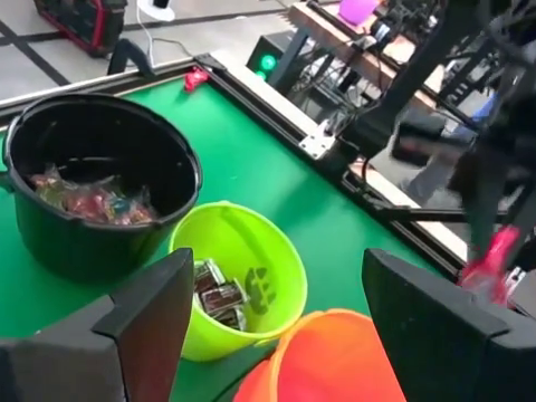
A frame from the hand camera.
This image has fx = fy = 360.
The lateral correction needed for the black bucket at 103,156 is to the left.
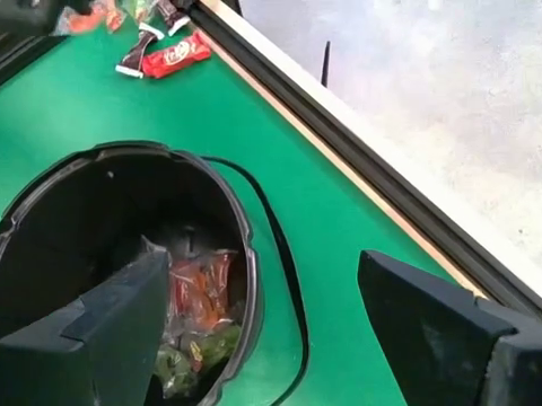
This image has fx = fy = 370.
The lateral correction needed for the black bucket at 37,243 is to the left.
